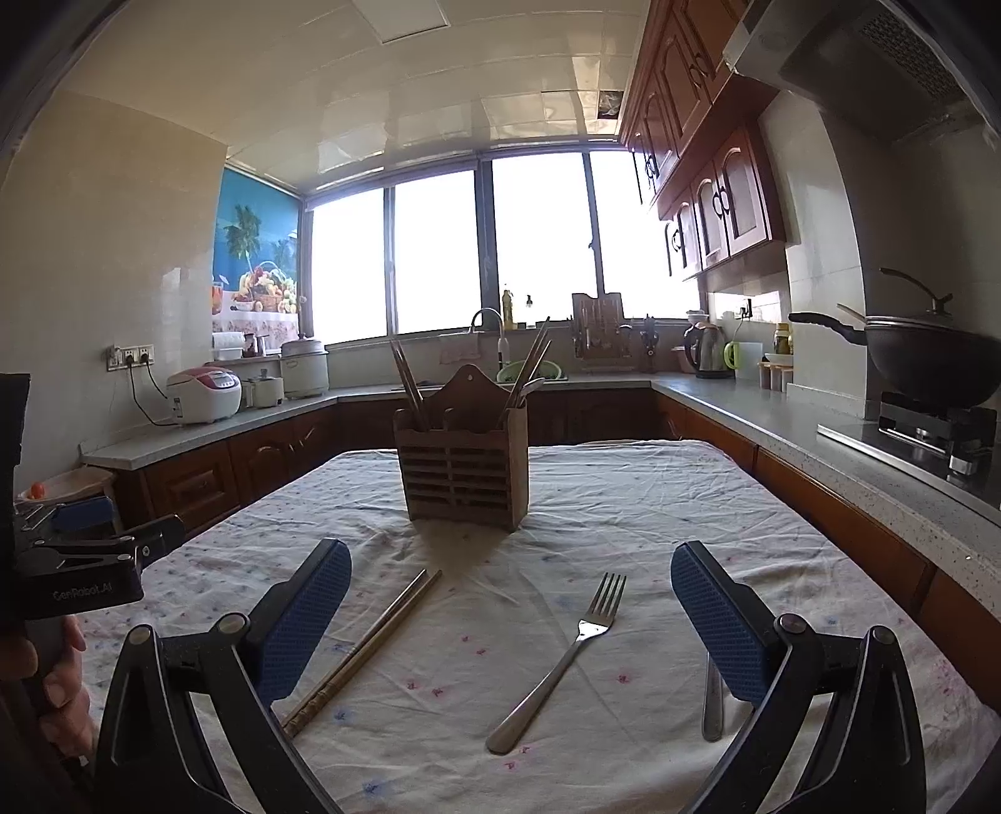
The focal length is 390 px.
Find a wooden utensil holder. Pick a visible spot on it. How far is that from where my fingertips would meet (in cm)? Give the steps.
Where the fingertips would meet: pixel (511, 536), depth: about 12.9 cm
Wooden utensil holder: pixel (463, 466), depth: about 43.2 cm
Forward = object depth - fingertip depth = 43.2 - 12.9 = 30.3 cm
Right of the fingertips: about -5.2 cm
Down from the fingertips: about 0.4 cm
Total distance = sqrt(forward^2 + right^2 + down^2) = sqrt(30.3^2 + (-5.2)^2 + 0.4^2) = 30.7 cm
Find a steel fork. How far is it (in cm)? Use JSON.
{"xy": [564, 658], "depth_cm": 22.4}
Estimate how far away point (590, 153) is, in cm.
197.2
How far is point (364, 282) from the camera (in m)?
2.358
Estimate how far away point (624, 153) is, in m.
1.933
